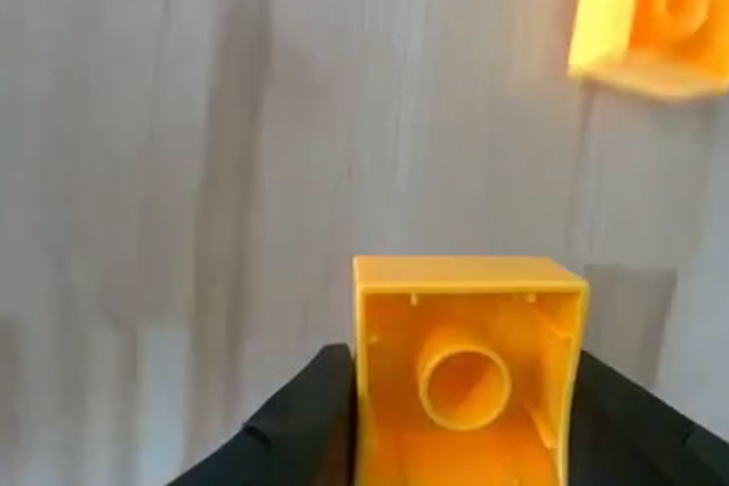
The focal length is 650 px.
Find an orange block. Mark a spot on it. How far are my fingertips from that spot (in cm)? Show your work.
Where the fingertips would meet: pixel (454, 381), depth ≈ 11.0 cm
Orange block: pixel (467, 321), depth ≈ 9.1 cm
Ahead = object depth - fingertip depth = 9.1 - 11.0 = -1.9 cm
Right of the fingertips ≈ 0.0 cm
Down from the fingertips ≈ -1.2 cm
Straight-line distance = sqrt(ahead^2 + right^2 + down^2) = sqrt((-1.9)^2 + 0.0^2 + (-1.2)^2) = 2.2 cm
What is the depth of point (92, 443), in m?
0.126
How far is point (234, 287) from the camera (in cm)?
13.3
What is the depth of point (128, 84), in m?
0.122
